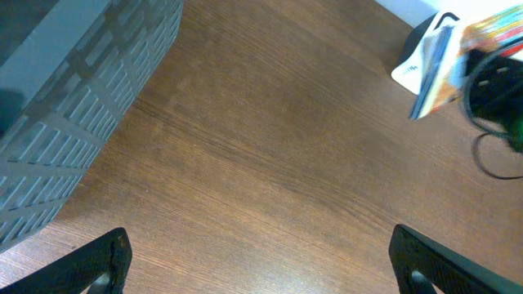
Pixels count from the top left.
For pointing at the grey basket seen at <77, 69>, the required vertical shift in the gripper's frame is up.
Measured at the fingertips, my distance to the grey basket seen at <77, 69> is 0.154 metres.
